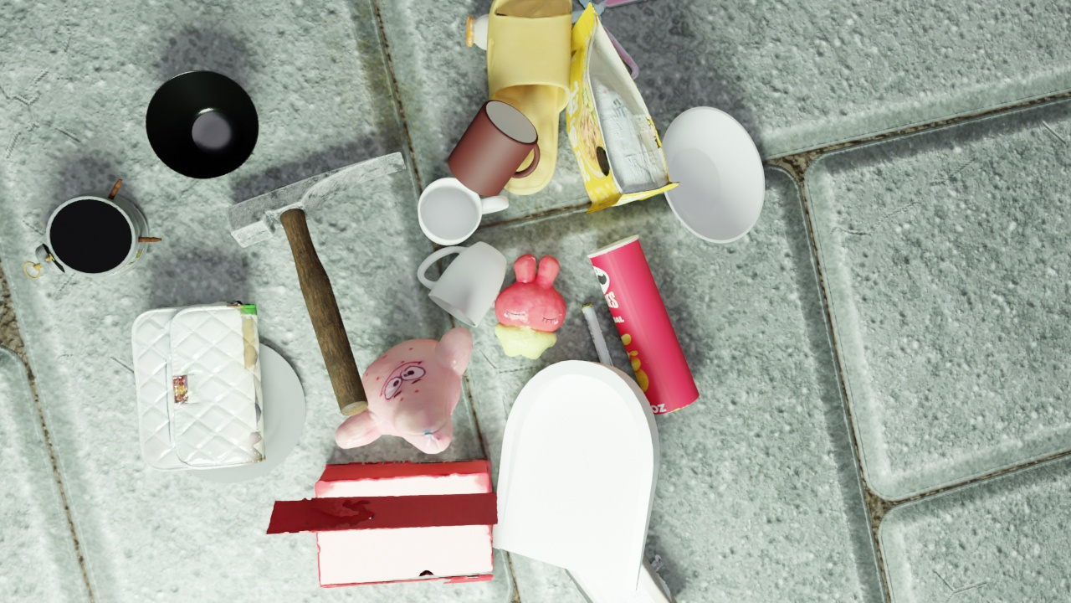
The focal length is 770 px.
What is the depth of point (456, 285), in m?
0.92
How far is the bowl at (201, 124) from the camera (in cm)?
90.5
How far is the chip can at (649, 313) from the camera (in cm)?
97.7
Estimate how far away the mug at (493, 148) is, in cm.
88.9
